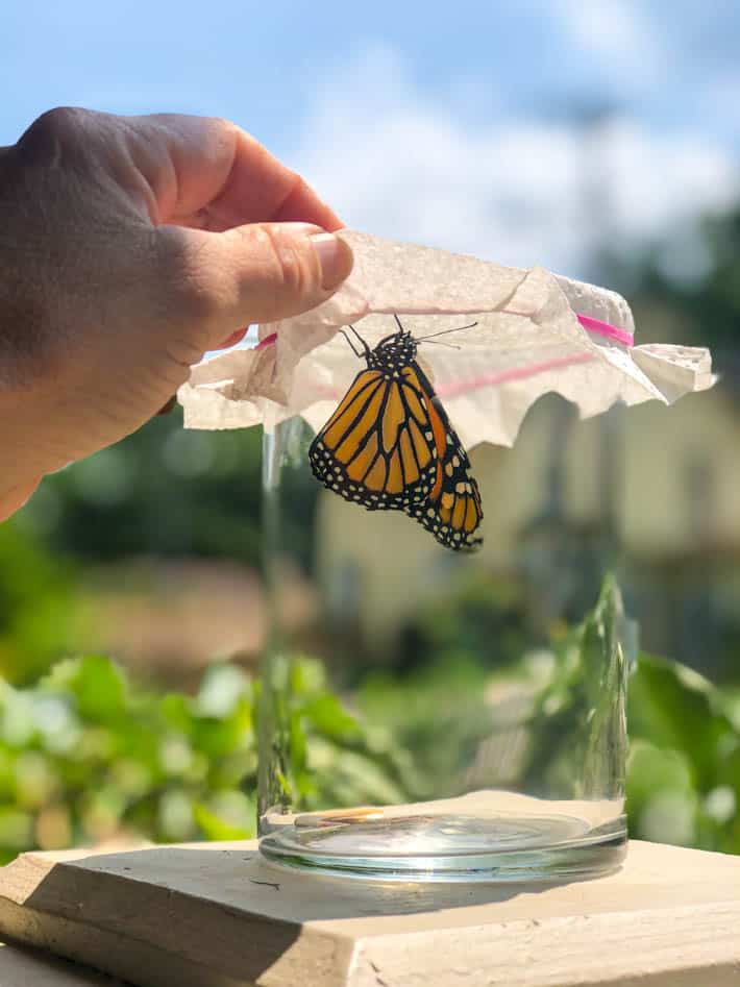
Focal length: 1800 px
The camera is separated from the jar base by 48.9 cm.
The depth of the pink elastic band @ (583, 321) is 50.0 cm.
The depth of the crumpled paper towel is 54.8 cm.
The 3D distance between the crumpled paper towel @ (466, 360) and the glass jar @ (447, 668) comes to 9.6 cm.
